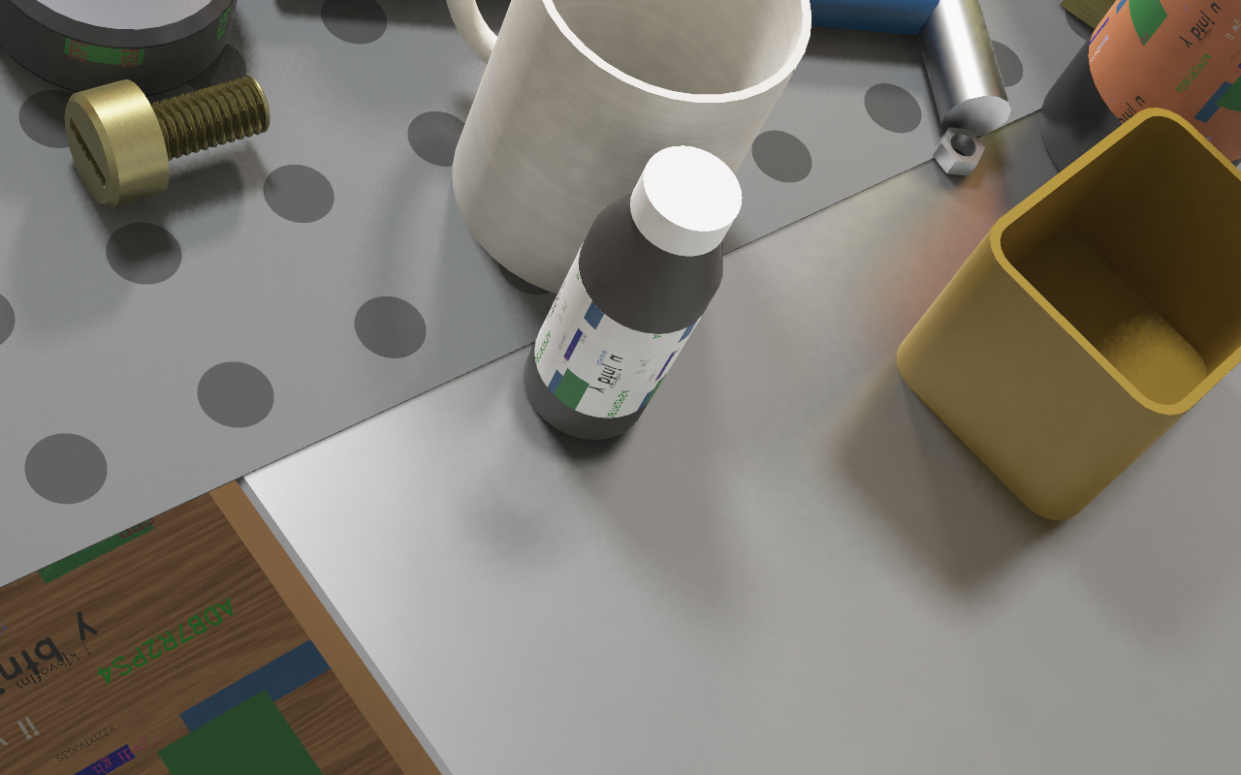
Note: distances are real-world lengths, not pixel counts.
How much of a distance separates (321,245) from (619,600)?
0.509 feet

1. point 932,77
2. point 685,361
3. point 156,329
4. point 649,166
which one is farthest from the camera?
point 932,77

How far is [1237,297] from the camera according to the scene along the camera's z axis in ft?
2.412

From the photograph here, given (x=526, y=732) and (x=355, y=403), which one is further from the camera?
(x=355, y=403)

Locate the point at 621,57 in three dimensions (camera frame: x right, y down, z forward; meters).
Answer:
(0.001, -0.117, 0.718)

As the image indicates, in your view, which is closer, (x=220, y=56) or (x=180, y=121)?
(x=180, y=121)

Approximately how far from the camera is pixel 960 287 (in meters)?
0.677

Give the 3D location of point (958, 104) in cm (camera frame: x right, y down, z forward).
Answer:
(12.8, -10.7, 76.5)

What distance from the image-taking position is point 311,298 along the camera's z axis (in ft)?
2.171

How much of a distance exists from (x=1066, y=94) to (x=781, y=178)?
0.124m

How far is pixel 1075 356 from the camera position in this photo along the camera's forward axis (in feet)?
2.138

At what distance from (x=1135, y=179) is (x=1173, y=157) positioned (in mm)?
20

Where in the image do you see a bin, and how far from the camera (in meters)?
(1120, 284), 0.768 meters

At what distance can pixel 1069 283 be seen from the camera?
0.760 m

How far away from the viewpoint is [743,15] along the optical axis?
2.207 feet

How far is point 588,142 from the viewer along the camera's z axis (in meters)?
0.626

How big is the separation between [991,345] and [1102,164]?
91mm

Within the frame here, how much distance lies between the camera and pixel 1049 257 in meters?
0.764

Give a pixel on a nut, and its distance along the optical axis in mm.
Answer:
(962,143), 778 mm
